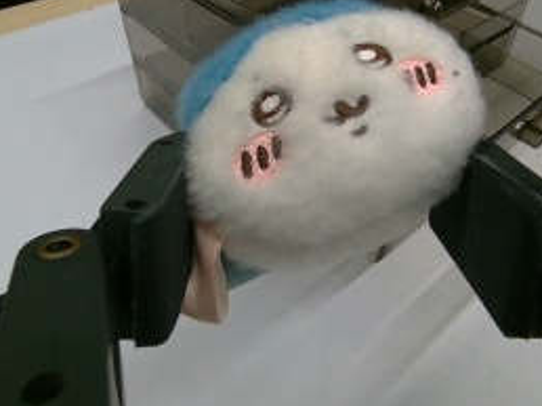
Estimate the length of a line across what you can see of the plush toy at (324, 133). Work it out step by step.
Real size: about 6.1 cm
Endpoints: (190, 191), (474, 69)
Size in pixels = sqrt((474 - 190)^2 + (191 - 69)^2) = 309 px
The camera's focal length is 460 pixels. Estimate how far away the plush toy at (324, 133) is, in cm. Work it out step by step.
Depth = focal length * real size / size in pixels = 460 * 6.1 / 309 = 9.1 cm
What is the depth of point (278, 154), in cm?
8.4
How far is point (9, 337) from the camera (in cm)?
5.2
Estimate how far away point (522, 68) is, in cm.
32.4
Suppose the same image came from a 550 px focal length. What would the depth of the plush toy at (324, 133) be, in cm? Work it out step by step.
Depth = focal length * real size / size in pixels = 550 * 6.1 / 309 = 10.9 cm
